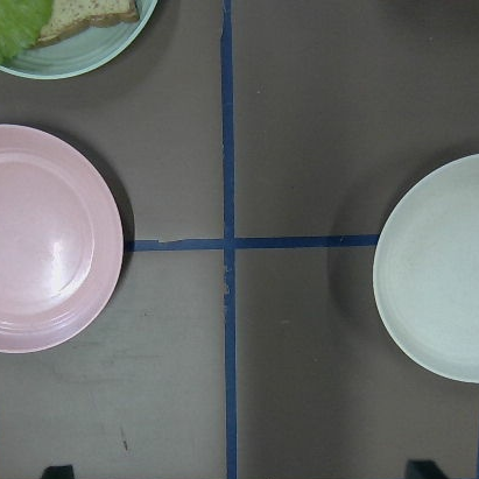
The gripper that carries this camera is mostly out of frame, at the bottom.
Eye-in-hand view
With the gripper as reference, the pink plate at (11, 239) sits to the left.
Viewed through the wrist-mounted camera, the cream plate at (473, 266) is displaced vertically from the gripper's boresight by 3.5cm up.
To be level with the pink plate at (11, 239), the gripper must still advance 34.0cm.
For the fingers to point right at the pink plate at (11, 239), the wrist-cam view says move up.
